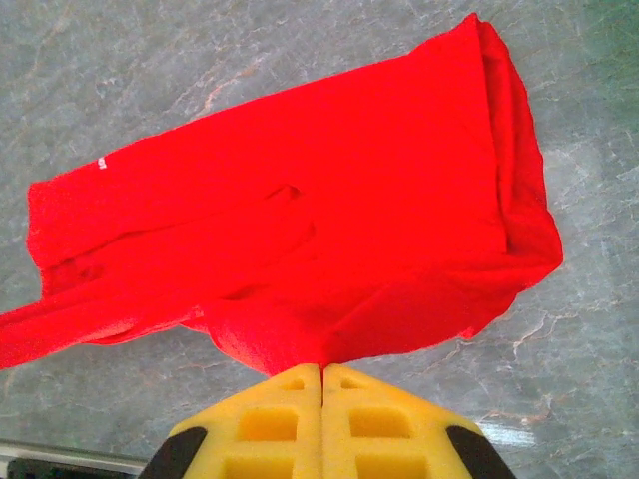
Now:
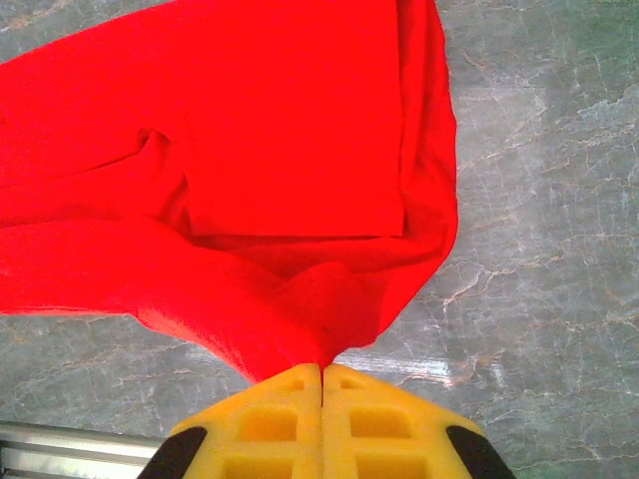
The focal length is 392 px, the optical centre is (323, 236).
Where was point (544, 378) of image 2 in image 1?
[620, 417]
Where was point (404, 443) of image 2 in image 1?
on the gripper
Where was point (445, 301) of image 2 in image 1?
[515, 344]
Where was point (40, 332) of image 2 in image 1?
[164, 377]
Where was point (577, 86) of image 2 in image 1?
[613, 155]
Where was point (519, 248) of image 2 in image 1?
[579, 295]
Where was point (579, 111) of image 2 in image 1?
[618, 175]
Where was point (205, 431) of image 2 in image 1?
on the gripper
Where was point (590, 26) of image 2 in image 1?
[617, 108]
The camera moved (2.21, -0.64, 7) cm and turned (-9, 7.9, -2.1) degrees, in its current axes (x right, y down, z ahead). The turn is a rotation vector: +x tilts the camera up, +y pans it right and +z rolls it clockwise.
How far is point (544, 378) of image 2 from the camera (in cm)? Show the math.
In image 1: (620, 417)
Lens distortion: small
Without the rotation = (620, 417) rotated by (9, -7.9, 2.1) degrees = (525, 343)
Disparity in y = 343 − 378 = -35 px
Pixels from centre = 343 − 236 = 107 px
Depth = (focal length × move down − pixels from centre × move ahead) / disparity = (392 × (-0.64) − 107 × 7) / (-35) = (-250.88 − 749) / (-35) = -999.88 / (-35) = 28.6 cm
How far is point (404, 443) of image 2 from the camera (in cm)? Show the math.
In image 1: it moves with the camera, so can't triangulate
Depth ≈ 6.0 cm
